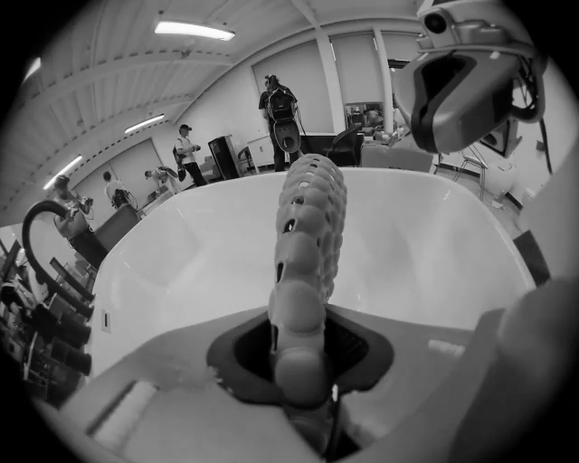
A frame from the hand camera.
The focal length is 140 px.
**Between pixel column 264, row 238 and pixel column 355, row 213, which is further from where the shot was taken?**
Pixel column 264, row 238.

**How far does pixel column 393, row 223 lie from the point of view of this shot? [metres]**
About 0.367 m.

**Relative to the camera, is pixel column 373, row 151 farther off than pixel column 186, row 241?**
Yes.

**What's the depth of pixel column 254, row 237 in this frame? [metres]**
About 0.683 m.

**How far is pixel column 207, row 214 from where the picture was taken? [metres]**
About 0.781 m.

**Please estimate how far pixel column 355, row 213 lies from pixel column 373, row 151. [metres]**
About 1.303 m.

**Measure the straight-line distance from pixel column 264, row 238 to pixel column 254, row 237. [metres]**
About 0.068 m.

